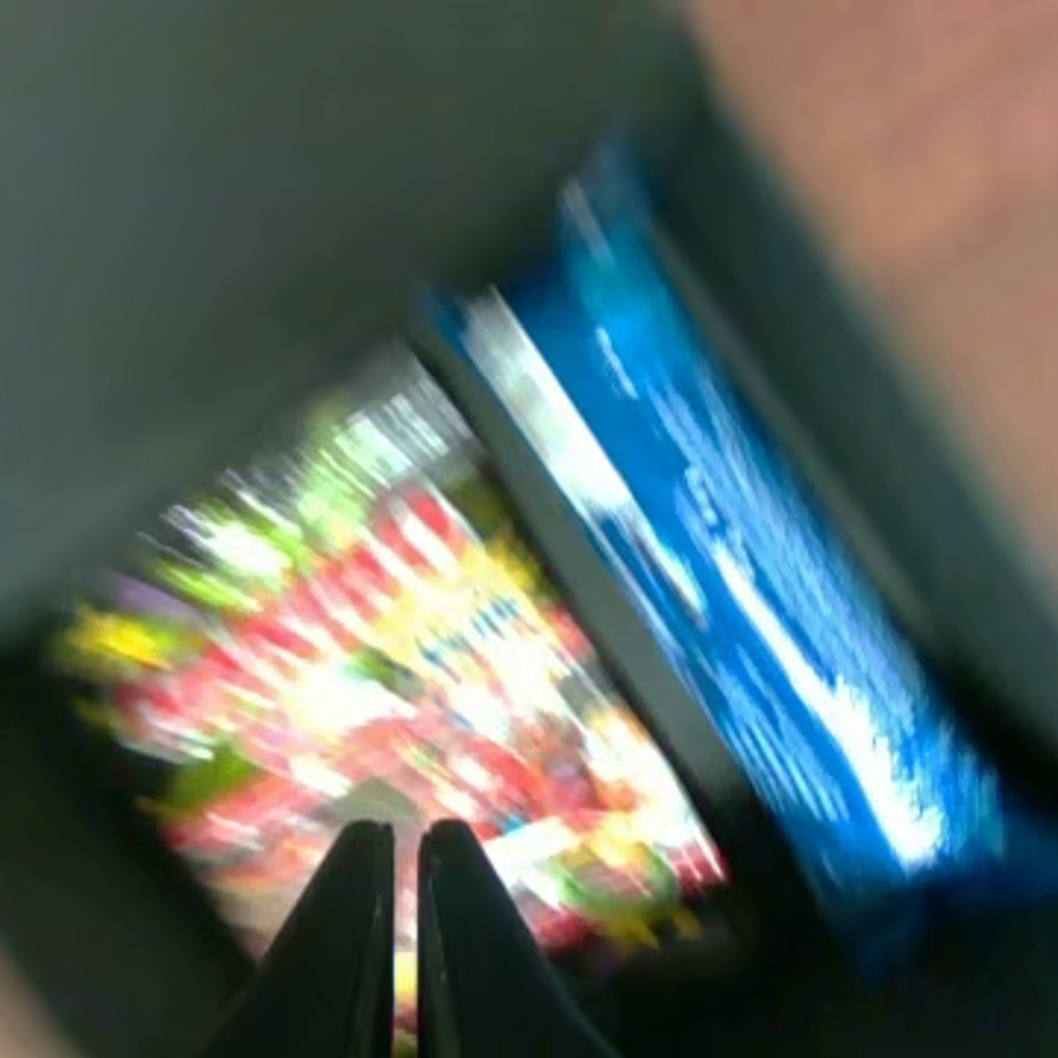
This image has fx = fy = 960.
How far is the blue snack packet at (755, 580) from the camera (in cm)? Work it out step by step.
Physical span ≈ 16.8 cm
Edges: (538, 261), (974, 903)
Span in pixels = √((974 - 538)² + (903 - 261)²) = 776 px
Depth = focal length · physical span / span in pixels = 960 · 16.8 / 776 = 20.8 cm
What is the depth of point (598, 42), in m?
0.227
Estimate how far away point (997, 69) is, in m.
0.219
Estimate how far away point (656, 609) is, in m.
0.210
